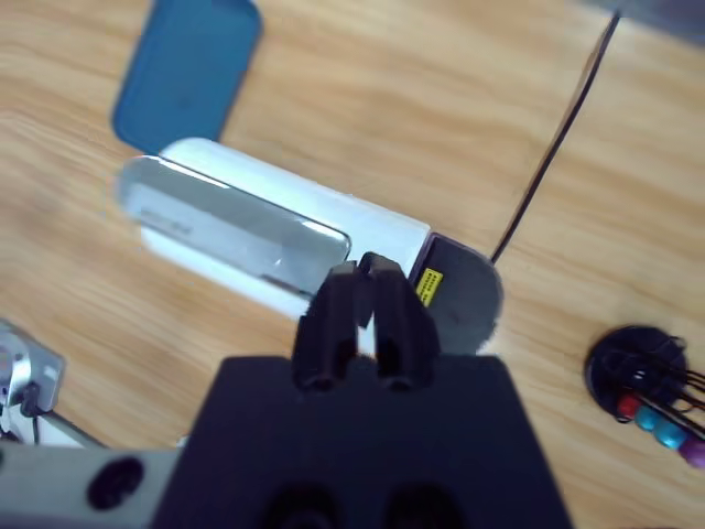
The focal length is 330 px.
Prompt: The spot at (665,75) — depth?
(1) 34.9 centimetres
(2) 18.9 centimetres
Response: 1

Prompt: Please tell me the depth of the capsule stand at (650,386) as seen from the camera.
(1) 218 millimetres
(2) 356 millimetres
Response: 2

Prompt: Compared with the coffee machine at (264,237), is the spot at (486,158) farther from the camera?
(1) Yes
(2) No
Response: 1

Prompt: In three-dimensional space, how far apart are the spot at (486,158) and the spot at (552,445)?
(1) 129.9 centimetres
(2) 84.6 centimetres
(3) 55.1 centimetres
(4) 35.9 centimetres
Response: 4

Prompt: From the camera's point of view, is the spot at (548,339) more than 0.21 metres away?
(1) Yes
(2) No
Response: 1

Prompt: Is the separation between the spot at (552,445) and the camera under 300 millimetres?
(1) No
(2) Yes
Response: 1

